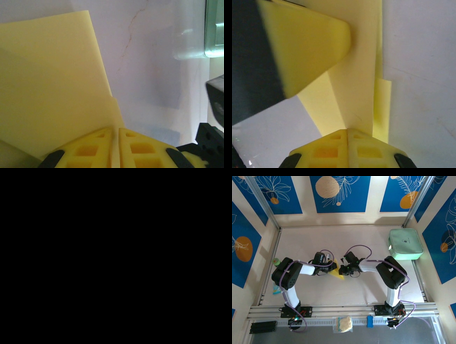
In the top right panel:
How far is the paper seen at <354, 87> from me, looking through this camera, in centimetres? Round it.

9 cm.

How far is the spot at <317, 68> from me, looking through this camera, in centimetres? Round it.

6 cm.

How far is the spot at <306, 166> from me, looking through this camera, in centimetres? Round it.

6 cm.

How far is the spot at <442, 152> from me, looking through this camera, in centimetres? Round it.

7 cm.

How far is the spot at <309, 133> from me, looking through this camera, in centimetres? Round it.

13 cm.

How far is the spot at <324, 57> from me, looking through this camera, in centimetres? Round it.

7 cm.

